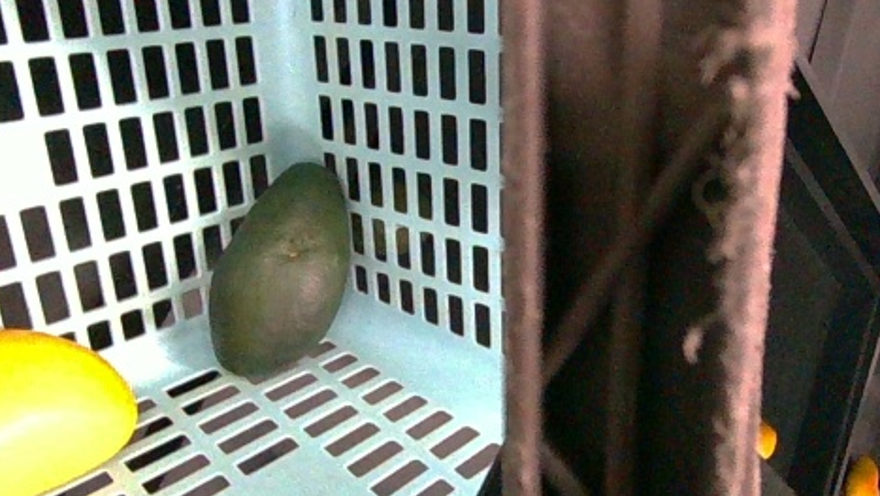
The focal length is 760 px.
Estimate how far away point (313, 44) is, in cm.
33.3
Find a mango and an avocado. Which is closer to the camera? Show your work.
Mango: at (2, 429), depth ≈ 23.9 cm
Avocado: at (281, 270), depth ≈ 32.8 cm
Compare the depths: 23.9 < 32.8
Closer to the camera: mango
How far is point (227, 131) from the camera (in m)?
0.333
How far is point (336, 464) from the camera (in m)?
0.278
